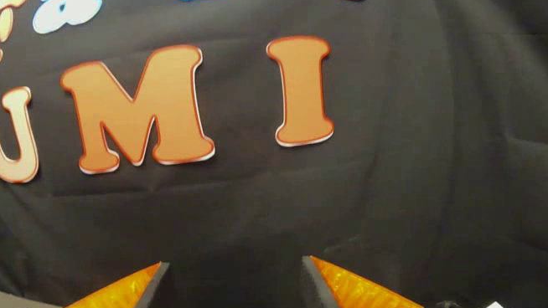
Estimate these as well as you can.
Is it the case that pixel (x=403, y=64) is closer to the camera than pixel (x=219, y=47)? Yes or no? No.
For this photo, is the booth wall at (x=446, y=138) or pixel (x=267, y=103) closer to the camera? Pixel (x=267, y=103).
how far is pixel (x=403, y=64) from the booth wall at (x=446, y=138) in real life
In centimetres, please. Approximately 35.0 cm.
